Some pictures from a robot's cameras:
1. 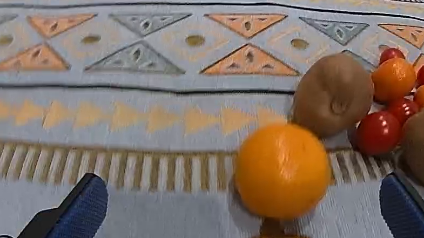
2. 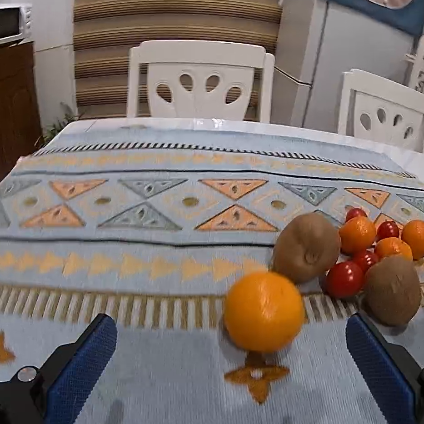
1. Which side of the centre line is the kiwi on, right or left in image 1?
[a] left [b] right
b
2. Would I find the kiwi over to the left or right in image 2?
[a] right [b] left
a
